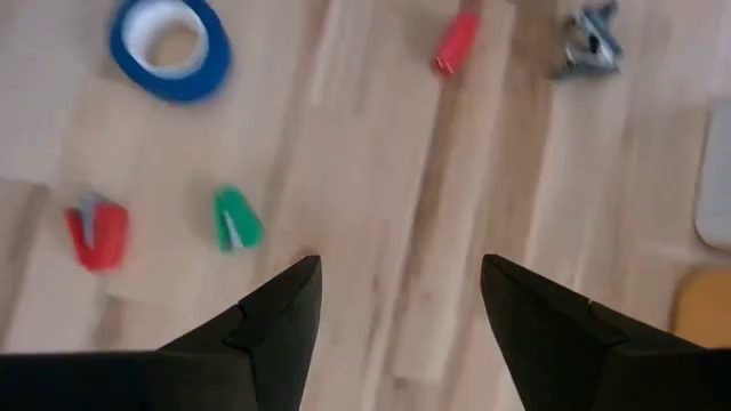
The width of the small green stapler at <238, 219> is 2.5 cm.
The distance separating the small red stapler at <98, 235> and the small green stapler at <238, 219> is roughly 7.8 cm.
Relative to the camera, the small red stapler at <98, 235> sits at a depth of 21.0 cm.
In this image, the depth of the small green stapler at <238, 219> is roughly 22.1 cm.
